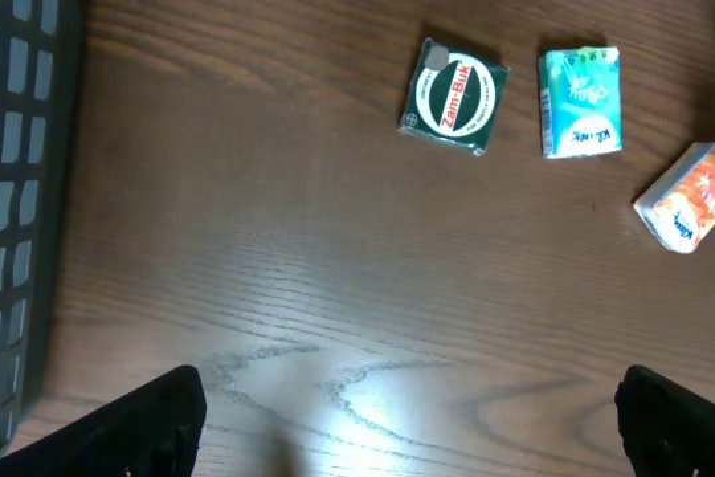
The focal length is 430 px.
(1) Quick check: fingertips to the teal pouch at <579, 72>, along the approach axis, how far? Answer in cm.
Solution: 24.8
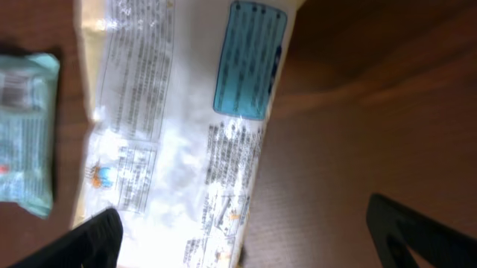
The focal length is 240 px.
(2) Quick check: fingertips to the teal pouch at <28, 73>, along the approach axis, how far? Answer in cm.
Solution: 9.8
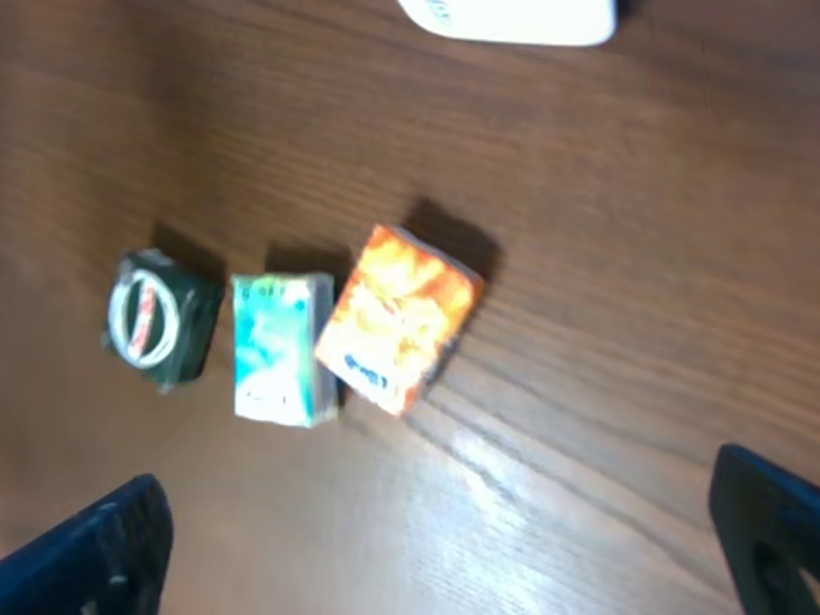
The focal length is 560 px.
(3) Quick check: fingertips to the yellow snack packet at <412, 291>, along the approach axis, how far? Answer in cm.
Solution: 15.3
